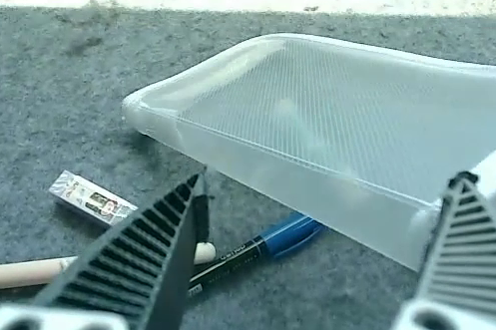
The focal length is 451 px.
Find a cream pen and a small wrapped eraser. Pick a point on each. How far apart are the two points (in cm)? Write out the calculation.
Cream pen: at (16, 274), depth ≈ 24.3 cm
Small wrapped eraser: at (91, 197), depth ≈ 26.5 cm
Difference across the image ≈ 5.0 cm
Depth difference = 26.5 − 24.3 = 2.2 cm
Distance = √(difference across the image² + depth difference²) = √(5.0² + 2.2²) = 5.5 cm
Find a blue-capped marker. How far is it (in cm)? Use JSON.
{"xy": [251, 250], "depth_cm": 25.4}
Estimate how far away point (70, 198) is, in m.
0.264
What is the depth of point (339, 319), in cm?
24.2
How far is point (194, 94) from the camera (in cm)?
29.2
